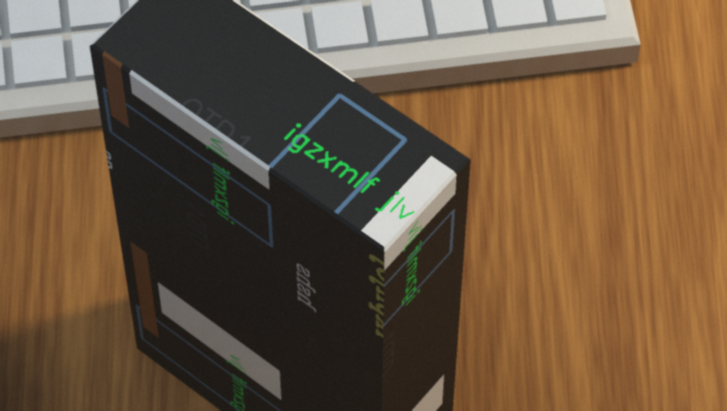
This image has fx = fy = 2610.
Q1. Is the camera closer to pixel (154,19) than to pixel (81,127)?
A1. Yes.

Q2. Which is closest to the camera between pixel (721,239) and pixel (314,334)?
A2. Of the two, pixel (721,239) and pixel (314,334), the one nearest the camera is pixel (314,334).

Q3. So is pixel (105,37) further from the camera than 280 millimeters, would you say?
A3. Yes.

